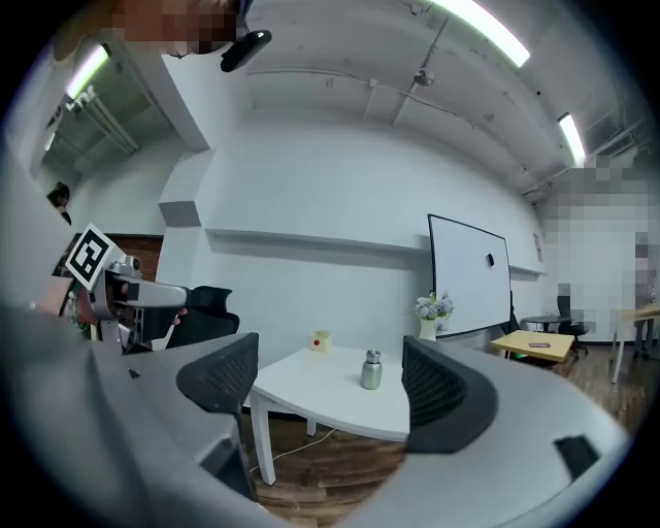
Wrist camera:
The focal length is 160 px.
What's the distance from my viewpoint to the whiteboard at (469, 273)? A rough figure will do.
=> 1032 millimeters
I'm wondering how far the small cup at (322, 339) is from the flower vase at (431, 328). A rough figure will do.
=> 594 millimeters
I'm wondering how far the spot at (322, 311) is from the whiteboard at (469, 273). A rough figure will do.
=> 1249 millimeters
